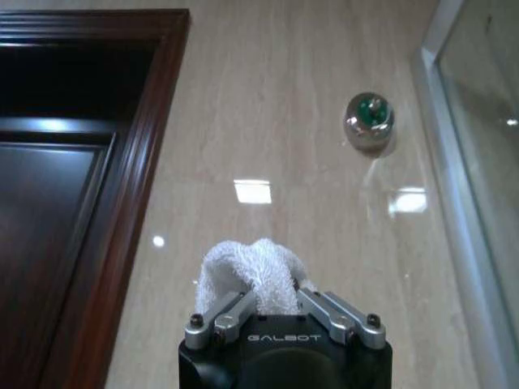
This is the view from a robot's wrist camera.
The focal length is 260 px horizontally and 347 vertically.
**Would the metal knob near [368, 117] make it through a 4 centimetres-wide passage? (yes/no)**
no

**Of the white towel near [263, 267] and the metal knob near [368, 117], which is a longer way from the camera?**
the metal knob

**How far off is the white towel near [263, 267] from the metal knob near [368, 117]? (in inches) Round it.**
16 inches

